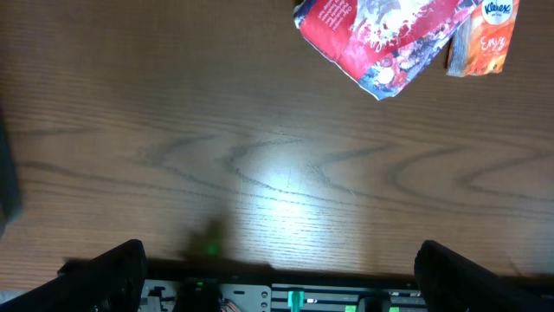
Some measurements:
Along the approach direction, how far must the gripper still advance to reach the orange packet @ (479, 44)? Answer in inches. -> 8.6 inches.
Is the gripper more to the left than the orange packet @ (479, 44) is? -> Yes.
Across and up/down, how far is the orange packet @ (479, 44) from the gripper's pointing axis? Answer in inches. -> Right 7.7 inches and up 2.0 inches.
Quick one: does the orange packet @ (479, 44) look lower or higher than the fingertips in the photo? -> Higher.
